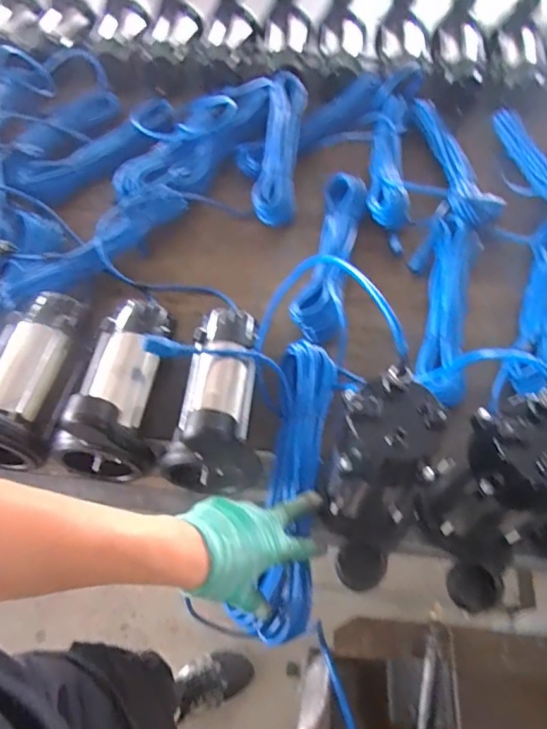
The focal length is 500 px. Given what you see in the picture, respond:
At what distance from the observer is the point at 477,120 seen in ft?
3.44

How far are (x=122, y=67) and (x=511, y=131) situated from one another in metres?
0.82

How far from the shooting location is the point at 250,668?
116.5 cm

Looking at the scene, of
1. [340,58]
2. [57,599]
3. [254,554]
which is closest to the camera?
[254,554]

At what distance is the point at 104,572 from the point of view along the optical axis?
42.3 centimetres

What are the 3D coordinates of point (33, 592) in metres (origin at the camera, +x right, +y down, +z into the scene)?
(-0.192, 0.183, 0.400)

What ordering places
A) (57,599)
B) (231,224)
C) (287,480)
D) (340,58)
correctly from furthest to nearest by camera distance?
1. (57,599)
2. (340,58)
3. (231,224)
4. (287,480)

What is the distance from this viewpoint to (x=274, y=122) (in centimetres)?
94.9

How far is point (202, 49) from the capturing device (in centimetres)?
104.5

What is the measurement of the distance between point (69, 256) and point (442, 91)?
2.674 feet

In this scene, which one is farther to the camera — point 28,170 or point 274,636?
point 28,170

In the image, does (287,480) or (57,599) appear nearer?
(287,480)

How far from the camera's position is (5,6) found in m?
1.16

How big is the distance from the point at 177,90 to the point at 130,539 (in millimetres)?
1025

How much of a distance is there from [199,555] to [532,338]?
1.802 ft

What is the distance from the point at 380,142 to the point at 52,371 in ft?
2.28

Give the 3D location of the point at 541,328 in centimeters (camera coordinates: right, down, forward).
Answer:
(38.3, -5.1, 71.3)

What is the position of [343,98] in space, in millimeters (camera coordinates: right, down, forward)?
(141, -535, 1005)

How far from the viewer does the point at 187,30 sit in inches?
45.51

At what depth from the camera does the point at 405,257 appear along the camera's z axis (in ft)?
2.77

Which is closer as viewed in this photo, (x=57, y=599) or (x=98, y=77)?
(x=98, y=77)

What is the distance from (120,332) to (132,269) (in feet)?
0.76

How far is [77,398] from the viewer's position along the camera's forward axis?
0.54m
